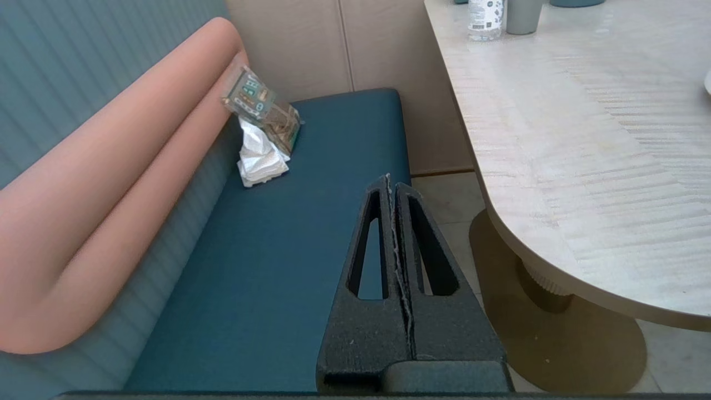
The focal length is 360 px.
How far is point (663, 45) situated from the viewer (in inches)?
24.01

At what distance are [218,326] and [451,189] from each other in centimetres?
120.5

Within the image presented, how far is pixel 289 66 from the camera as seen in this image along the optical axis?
1451 mm

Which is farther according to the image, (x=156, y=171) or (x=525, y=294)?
(x=525, y=294)

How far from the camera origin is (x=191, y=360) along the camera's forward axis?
0.65m

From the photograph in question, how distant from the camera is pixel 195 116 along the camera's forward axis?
0.89 m

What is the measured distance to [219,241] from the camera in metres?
0.89

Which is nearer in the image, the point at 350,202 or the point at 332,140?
the point at 350,202

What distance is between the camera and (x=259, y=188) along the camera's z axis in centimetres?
103.4

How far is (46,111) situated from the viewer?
545 mm

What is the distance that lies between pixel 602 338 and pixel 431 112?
1.02 metres

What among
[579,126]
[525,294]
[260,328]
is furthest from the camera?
[525,294]

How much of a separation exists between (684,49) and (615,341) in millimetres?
753

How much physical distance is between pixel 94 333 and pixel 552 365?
104.6 centimetres

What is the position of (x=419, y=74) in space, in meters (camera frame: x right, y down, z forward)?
(0.255, -0.514, 1.445)

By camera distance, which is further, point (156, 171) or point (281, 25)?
point (281, 25)

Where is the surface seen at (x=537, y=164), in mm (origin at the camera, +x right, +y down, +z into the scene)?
(214, -44, 421)

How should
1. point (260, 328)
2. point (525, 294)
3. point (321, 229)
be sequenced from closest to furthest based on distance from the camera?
1. point (260, 328)
2. point (321, 229)
3. point (525, 294)

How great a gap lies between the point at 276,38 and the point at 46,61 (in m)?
0.94

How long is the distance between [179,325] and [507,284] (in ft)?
3.10

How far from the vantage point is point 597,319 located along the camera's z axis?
1015 millimetres

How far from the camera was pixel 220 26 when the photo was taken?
111.4 centimetres

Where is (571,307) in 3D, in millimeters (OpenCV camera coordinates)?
(638, 314, 1054)
